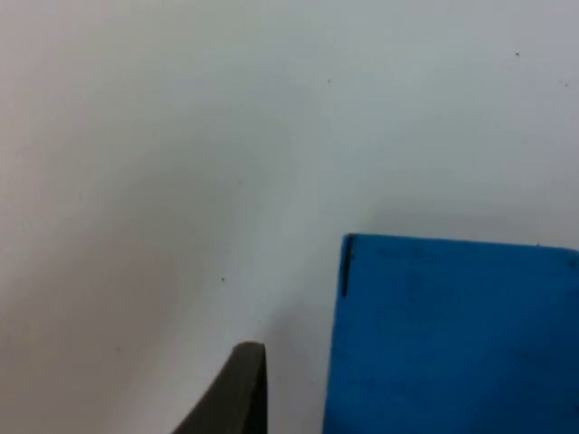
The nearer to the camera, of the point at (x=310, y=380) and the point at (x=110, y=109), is the point at (x=310, y=380).
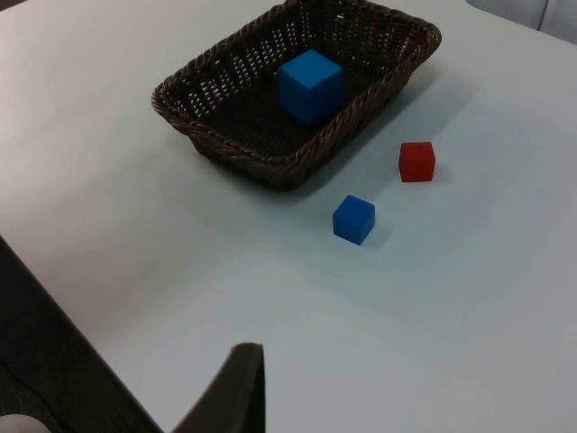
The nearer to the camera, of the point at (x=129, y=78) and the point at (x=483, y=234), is the point at (x=483, y=234).
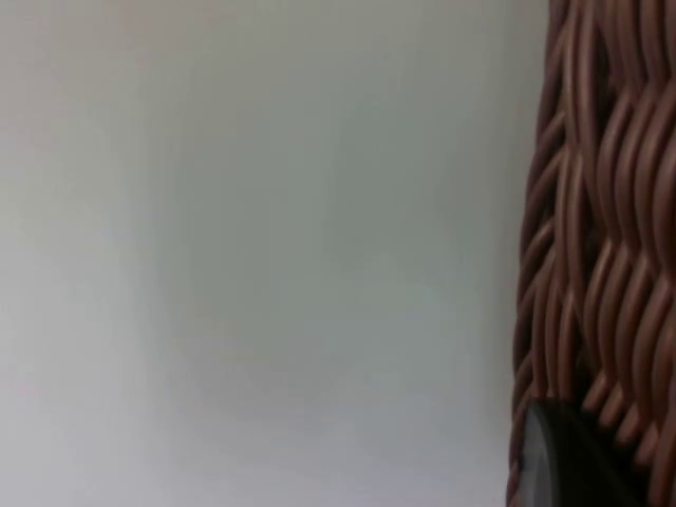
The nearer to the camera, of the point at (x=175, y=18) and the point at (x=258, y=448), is the point at (x=175, y=18).
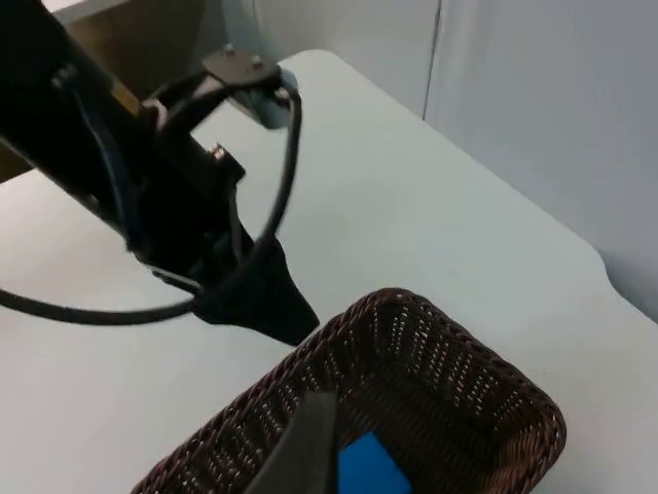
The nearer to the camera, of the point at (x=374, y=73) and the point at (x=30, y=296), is the point at (x=30, y=296).
